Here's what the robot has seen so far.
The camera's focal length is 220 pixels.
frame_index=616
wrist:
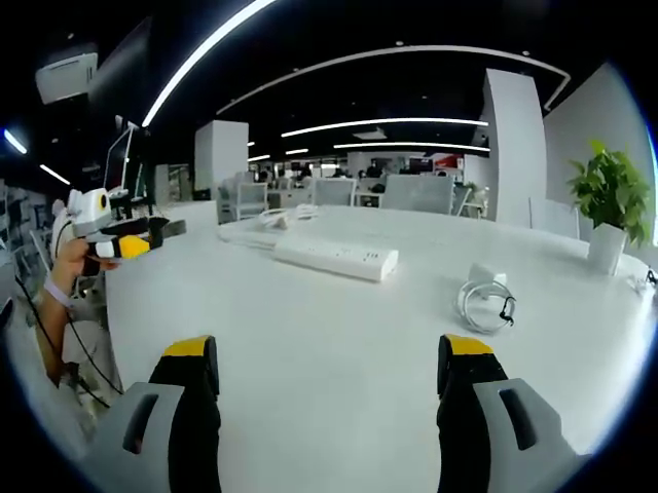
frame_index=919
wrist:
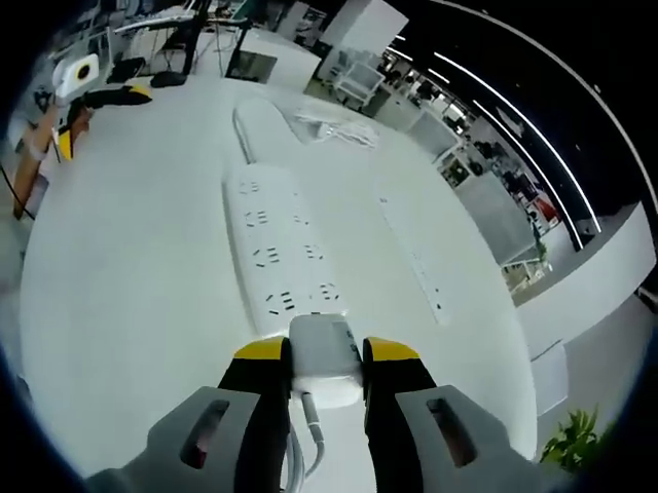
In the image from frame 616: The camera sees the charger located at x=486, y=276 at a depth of 219 mm.
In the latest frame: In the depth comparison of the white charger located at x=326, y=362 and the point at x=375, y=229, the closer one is the white charger located at x=326, y=362.
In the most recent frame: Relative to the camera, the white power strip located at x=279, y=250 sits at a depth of 200 mm.
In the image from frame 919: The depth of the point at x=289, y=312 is 173 mm.
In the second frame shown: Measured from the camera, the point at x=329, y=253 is 270 mm away.
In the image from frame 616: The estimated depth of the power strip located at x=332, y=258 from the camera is 319 mm.
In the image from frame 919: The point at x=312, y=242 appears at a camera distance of 228 mm.
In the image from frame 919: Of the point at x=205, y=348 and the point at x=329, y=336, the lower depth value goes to the point at x=329, y=336.
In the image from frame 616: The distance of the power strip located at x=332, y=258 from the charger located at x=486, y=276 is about 219 mm.
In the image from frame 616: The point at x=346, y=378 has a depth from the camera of 137 mm.
